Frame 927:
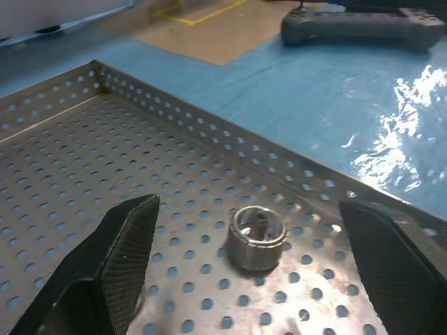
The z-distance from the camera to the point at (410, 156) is 234 mm.
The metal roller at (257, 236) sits 163 mm from the camera.
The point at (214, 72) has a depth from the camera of 367 mm.
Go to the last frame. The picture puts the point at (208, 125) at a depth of 245 mm.
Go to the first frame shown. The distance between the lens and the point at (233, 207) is 207 mm.
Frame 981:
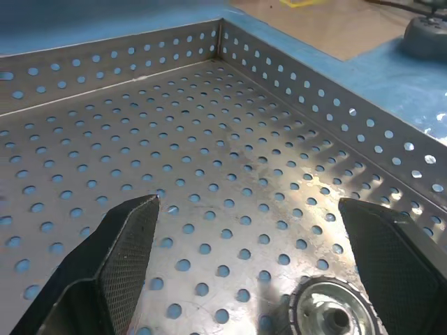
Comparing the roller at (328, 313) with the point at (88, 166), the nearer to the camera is the roller at (328, 313).
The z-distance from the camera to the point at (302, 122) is 241 mm.
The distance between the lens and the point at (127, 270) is 74 mm.
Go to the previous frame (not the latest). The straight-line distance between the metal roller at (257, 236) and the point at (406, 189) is 129 mm.
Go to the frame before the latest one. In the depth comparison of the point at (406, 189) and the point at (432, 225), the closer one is the point at (432, 225).
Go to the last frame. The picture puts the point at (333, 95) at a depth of 219 mm.
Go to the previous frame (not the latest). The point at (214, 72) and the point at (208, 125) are 152 mm apart.
